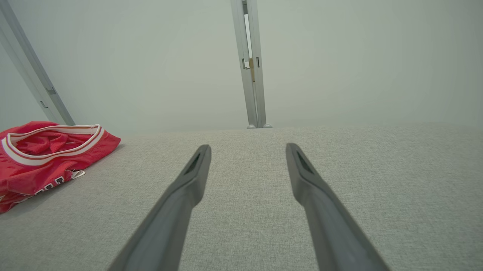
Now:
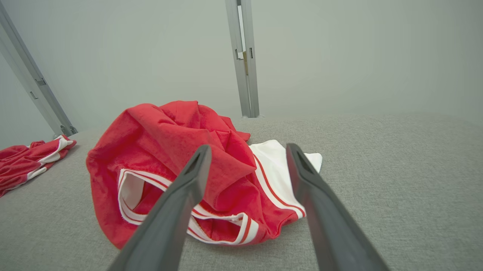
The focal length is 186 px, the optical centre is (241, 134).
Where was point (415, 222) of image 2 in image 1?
[437, 248]
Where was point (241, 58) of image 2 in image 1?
[248, 67]
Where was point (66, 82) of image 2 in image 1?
[75, 92]
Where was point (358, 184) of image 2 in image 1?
[375, 205]
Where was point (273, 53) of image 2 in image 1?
[280, 62]
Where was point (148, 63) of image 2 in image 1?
[155, 73]
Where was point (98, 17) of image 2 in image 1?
[107, 29]
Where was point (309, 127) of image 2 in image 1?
[320, 140]
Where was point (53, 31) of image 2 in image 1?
[63, 41]
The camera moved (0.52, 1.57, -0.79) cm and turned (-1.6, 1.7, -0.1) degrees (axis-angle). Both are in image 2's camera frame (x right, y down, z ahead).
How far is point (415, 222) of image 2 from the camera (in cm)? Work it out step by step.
In image 1: (437, 248)
Lens distortion: too large to triangulate
Depth ≈ 18.9 cm
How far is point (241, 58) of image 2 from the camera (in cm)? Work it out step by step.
In image 1: (248, 67)
Lens distortion: small
Corrected for the turn = (248, 67) rotated by (1.6, -1.7, 0.1) degrees = (243, 61)
Disparity in y = 61 - 58 = 3 px, too small to triangulate
Depth ≈ 68.4 cm
